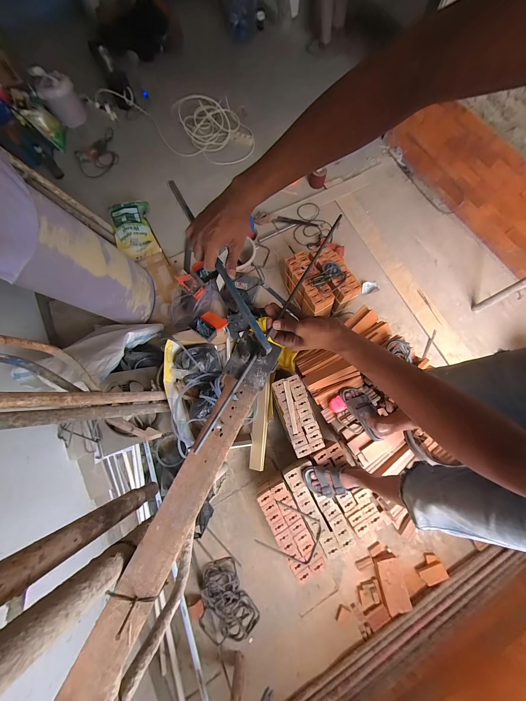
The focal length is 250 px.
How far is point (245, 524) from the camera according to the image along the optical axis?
118.9 centimetres

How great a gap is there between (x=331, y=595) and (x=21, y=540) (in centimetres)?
124.0

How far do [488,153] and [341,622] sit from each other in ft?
8.388

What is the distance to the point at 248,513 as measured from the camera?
119.8cm

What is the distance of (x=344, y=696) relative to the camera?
980 mm

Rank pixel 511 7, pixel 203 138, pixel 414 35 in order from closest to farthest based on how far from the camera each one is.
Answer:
1. pixel 511 7
2. pixel 414 35
3. pixel 203 138

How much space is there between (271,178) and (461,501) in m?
0.709

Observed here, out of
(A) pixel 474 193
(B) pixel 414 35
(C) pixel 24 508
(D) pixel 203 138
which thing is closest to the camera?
(B) pixel 414 35

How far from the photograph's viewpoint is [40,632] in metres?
0.233

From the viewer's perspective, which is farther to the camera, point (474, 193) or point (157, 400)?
point (474, 193)

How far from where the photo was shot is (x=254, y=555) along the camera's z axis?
1.160m

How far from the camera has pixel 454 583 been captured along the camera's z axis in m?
1.097

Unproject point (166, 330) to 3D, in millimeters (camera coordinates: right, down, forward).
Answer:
(-565, -115, 1448)

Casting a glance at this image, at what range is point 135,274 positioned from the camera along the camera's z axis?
1.342 metres

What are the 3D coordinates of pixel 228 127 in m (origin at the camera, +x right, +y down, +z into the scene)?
(-0.259, -1.692, 1.868)

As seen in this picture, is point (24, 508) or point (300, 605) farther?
point (300, 605)

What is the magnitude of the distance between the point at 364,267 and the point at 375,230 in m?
0.312

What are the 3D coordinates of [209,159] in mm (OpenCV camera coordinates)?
(-400, -1444, 1861)

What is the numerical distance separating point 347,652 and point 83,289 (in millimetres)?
1928

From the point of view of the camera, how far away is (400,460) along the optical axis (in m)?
1.098

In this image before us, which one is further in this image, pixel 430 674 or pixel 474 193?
pixel 474 193

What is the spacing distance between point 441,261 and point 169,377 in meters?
1.814

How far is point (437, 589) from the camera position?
109.9cm
